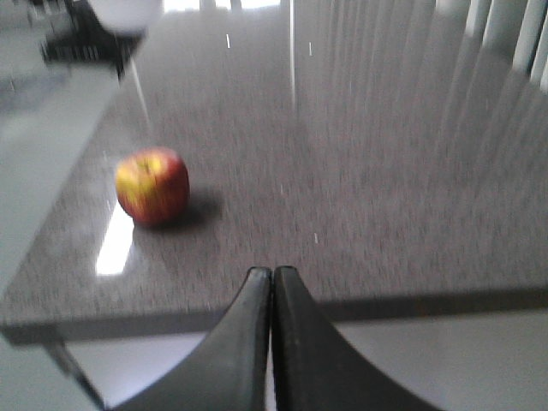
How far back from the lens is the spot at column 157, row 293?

0.37 m

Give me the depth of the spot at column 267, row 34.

0.90 m

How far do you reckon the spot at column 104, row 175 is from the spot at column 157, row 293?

0.21 m

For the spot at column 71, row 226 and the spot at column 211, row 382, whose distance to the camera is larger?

the spot at column 71, row 226

